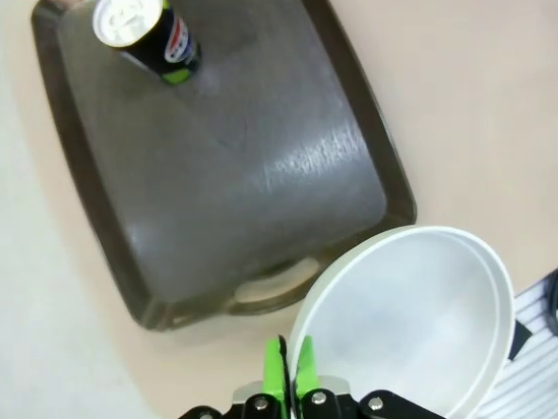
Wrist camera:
Which of these two is further from the camera: the spot at (x=33, y=100), the bowl seen at (x=411, y=319)? Answer in a sentence.
Checking the spot at (x=33, y=100) against the bowl seen at (x=411, y=319), the farther from the camera turns out to be the spot at (x=33, y=100).

What is the depth value of the spot at (x=274, y=406)? Answer in a sentence.
The depth of the spot at (x=274, y=406) is 9.3 centimetres.

what is distance of the spot at (x=269, y=217) to the camera
Answer in a sentence.
The range from the camera to the spot at (x=269, y=217) is 33.7 centimetres.

